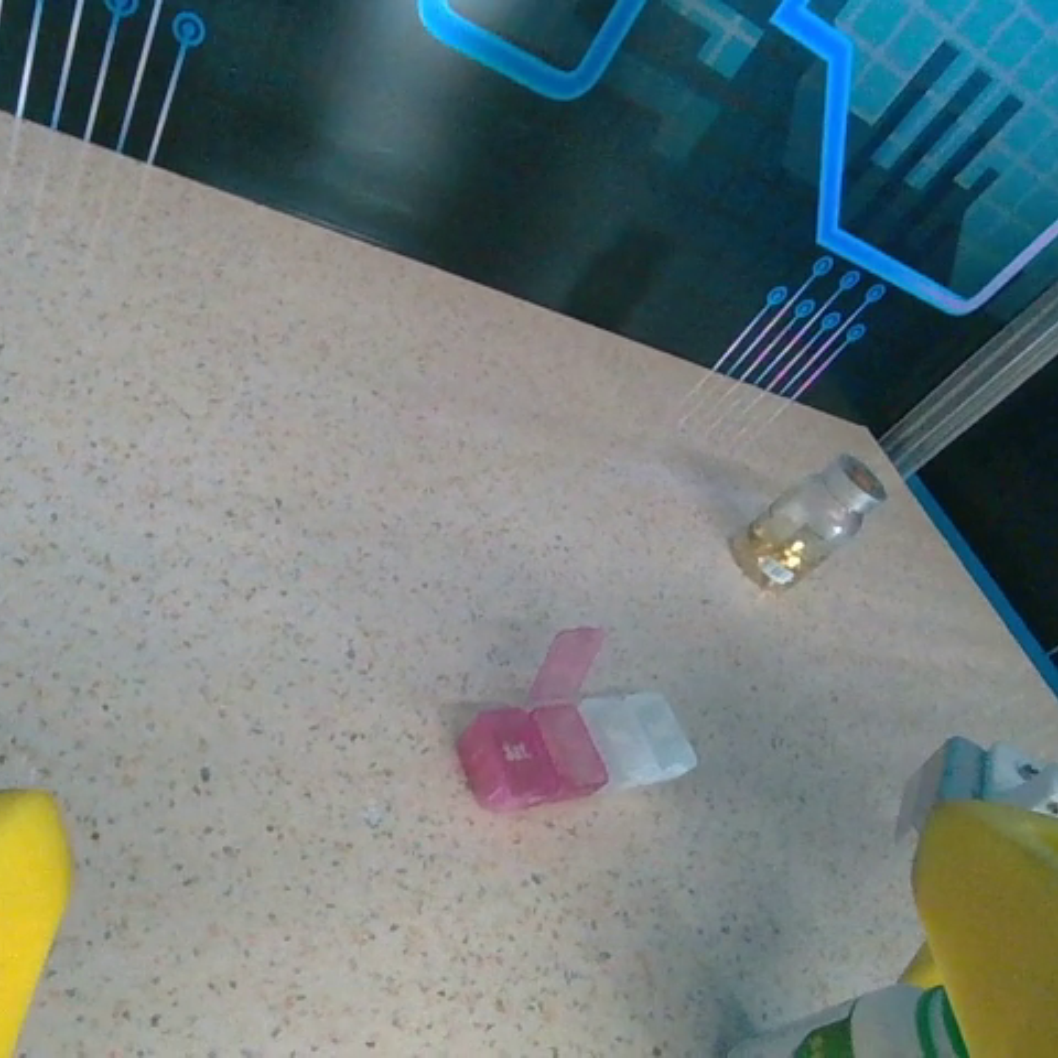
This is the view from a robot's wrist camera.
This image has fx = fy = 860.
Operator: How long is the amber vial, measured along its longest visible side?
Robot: About 102 millimetres.
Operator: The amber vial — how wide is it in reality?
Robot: It's about 47 millimetres across.
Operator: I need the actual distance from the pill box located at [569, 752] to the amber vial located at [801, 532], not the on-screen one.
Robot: Estimated: 266 millimetres.
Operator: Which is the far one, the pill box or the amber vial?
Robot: The amber vial is farther.
